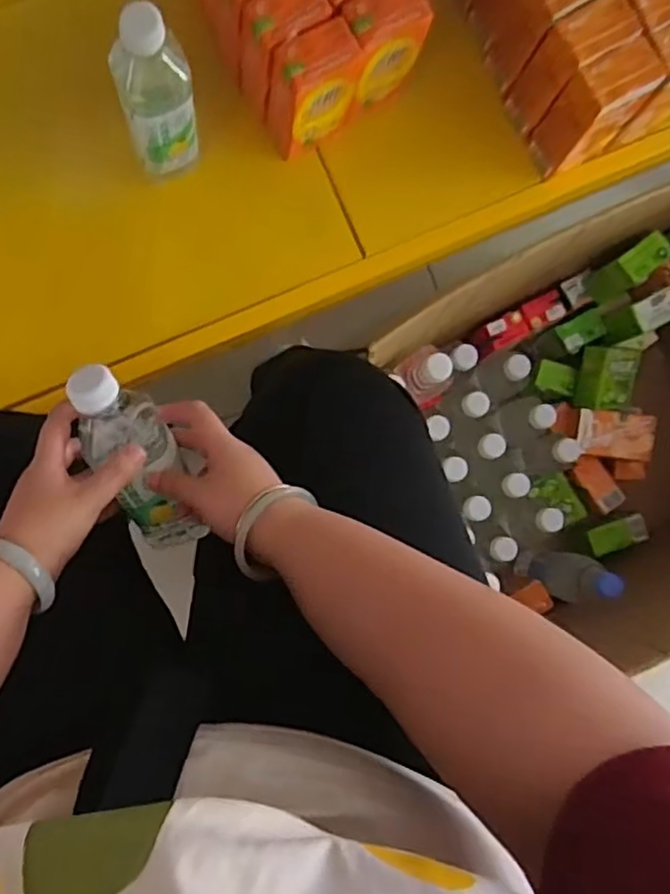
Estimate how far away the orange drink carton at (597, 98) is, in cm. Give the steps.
Endpoints: (649, 43), (540, 166)
Real size ≈ 14.7 cm
Size in the image = √((649 - 540)² + (166 - 43)²) = 164 px
Focal length ≈ 660 px
Depth = focal length · real size / size in the image = 660 · 14.7 / 164 = 59.2 cm
